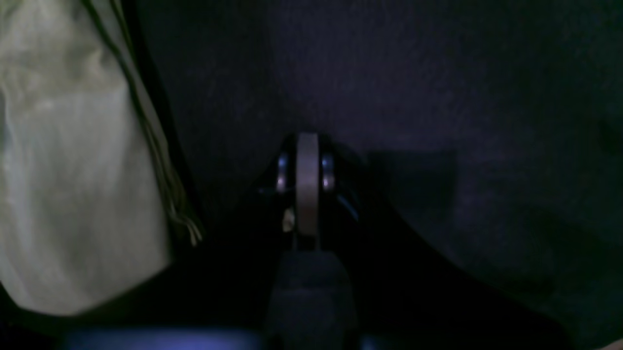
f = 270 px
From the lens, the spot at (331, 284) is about 15.7 cm away.
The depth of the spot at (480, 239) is 13.3 cm.
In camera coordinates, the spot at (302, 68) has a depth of 13.0 cm.
